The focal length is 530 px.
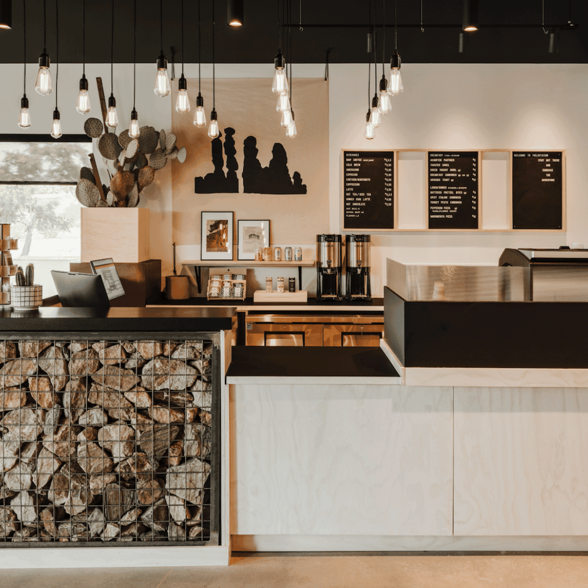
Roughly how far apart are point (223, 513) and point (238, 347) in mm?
840

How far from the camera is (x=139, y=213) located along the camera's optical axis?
14.1 ft

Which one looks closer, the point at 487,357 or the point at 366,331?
the point at 487,357

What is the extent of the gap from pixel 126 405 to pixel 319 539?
1006 millimetres

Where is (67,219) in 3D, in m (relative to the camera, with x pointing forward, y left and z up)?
(4.86, 2.08, 0.69)

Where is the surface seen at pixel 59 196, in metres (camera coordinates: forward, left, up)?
(4.83, 2.14, 0.89)

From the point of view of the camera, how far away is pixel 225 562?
217cm

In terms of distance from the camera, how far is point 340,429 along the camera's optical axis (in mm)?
2176

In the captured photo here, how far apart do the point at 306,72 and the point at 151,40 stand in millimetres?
1335

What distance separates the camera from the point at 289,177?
4.71 m

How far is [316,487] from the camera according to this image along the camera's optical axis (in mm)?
2193

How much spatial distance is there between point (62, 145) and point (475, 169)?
3684mm

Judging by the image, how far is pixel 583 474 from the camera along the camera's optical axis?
2164 mm

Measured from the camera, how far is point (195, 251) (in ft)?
15.8

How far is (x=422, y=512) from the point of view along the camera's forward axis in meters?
2.19

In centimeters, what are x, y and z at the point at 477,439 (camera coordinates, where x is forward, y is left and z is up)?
(217, -75, -60)

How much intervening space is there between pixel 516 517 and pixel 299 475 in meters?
0.91

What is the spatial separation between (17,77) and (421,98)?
3.54m

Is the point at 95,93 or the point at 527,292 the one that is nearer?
the point at 527,292

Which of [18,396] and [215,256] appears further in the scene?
[215,256]

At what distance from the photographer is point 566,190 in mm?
4660
